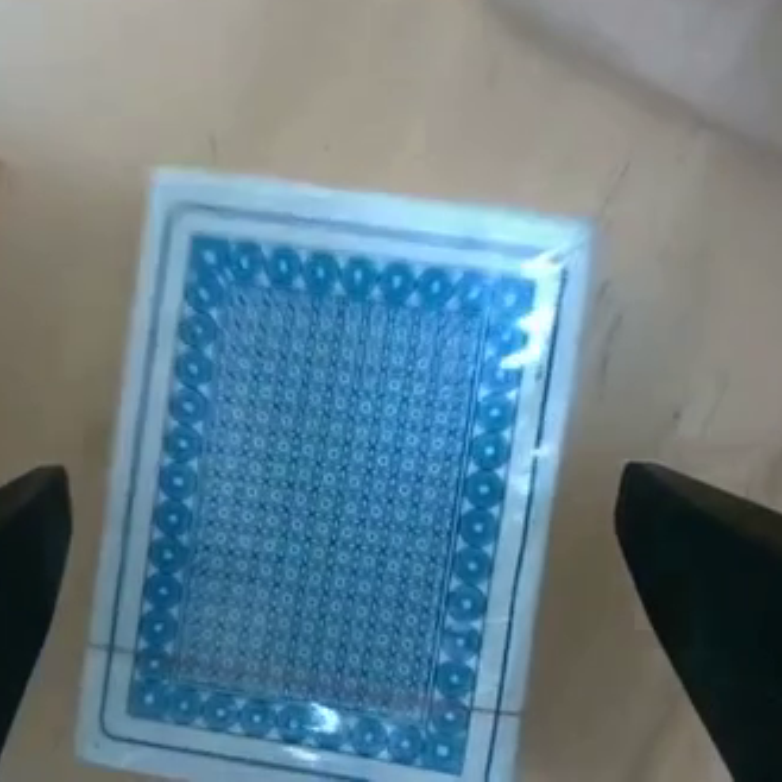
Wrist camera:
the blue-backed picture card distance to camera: 11 centimetres
